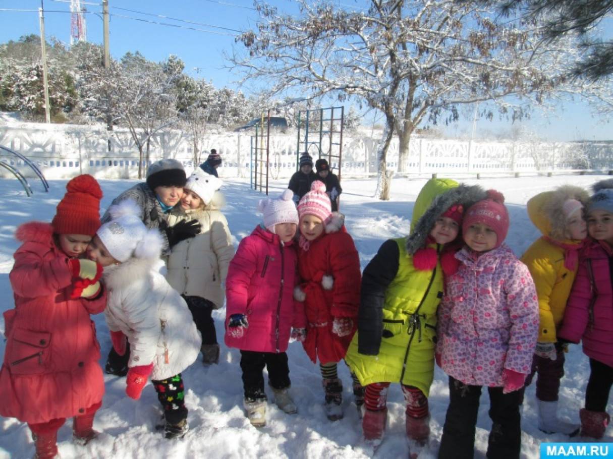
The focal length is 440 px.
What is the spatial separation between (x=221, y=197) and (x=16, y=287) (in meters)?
1.57

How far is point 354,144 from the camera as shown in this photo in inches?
842

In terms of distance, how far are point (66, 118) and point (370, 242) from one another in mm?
25851

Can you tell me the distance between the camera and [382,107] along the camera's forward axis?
440 inches

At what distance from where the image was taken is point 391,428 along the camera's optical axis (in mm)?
2646

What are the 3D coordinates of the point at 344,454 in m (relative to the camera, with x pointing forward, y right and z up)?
(2.29, 0.20, -1.18)

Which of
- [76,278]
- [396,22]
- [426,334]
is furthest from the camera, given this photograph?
[396,22]

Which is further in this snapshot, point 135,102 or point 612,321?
point 135,102

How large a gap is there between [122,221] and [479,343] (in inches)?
75.1

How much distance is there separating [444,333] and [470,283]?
334 millimetres

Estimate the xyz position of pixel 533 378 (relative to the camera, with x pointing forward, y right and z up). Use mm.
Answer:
(3277, 1697, -1114)

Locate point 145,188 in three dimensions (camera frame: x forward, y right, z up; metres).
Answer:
(3.01, -1.11, 0.28)

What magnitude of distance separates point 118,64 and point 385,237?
60.2 feet

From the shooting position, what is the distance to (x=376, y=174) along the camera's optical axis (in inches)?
844

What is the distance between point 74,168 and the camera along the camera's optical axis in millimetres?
16062

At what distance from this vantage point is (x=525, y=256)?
8.48 ft

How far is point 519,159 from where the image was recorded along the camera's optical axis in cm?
2659

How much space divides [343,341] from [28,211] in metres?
7.52

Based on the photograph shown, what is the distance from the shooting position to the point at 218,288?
3.21m

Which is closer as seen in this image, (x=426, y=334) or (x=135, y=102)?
(x=426, y=334)

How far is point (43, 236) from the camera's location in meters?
2.09

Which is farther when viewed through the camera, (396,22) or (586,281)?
(396,22)

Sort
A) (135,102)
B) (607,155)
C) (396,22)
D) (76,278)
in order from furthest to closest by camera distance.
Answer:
1. (607,155)
2. (135,102)
3. (396,22)
4. (76,278)
